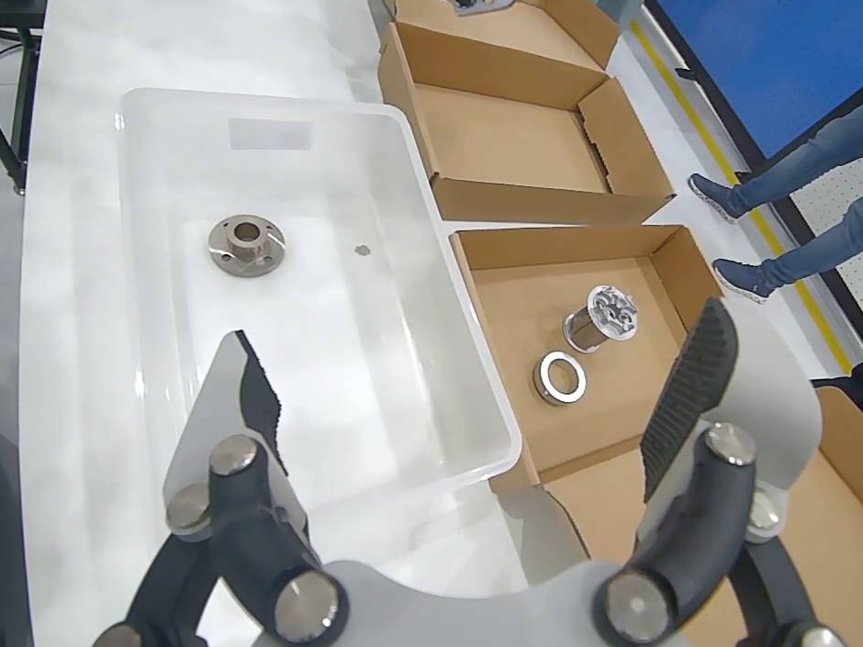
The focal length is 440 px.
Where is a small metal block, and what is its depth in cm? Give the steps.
Pixel: (246, 246)
Edge pixels: (246, 215), (246, 276)
Span in the image = 276 - 215 = 61 px
Actual span ≈ 4.8 cm
Depth = focal length · actual span / span in the image = 440 · 4.8 / 61 = 34.6 cm
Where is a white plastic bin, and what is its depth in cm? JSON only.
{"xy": [369, 344], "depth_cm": 35.9}
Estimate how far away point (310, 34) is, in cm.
48.4
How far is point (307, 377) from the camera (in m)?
0.328
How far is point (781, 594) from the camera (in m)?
0.068
